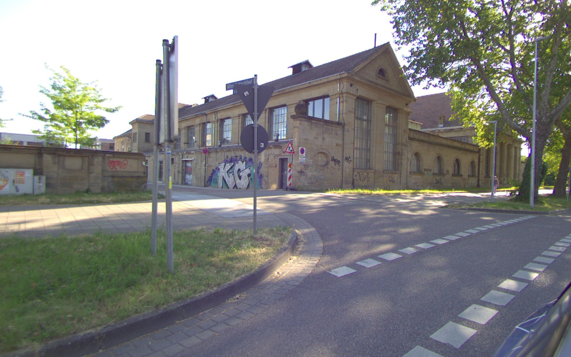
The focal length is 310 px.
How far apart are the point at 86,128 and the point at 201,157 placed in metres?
11.3

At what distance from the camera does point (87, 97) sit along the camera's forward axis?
18.4 metres

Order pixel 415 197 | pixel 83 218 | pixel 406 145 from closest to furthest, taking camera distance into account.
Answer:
pixel 83 218, pixel 415 197, pixel 406 145

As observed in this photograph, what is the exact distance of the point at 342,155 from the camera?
853 inches

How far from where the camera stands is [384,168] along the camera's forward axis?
25.2 metres

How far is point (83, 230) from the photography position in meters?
6.00

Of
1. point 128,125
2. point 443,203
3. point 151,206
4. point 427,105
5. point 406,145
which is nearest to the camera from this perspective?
point 151,206

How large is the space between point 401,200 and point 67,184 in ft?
46.6

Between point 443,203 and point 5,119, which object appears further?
point 5,119

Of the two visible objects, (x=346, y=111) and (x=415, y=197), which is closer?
(x=415, y=197)

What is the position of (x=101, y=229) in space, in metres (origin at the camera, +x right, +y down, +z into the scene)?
(-3.72, 1.00, 6.18)

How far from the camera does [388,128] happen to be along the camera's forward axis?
26.2 m

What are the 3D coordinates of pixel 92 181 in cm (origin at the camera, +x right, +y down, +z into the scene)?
(-734, 10, 1152)

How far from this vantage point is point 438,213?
11250 millimetres

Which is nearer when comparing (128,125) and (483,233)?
(483,233)

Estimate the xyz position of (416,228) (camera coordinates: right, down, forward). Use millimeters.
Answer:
(3437, 1265, 8182)

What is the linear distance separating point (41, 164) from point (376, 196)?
14.6 meters

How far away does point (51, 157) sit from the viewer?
35.0 feet

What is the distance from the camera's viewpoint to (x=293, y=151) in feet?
62.0

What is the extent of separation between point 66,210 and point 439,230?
962 centimetres

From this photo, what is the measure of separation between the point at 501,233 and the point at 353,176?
14492mm

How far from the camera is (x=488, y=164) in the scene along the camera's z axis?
43825mm

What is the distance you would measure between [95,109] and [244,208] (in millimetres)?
13246
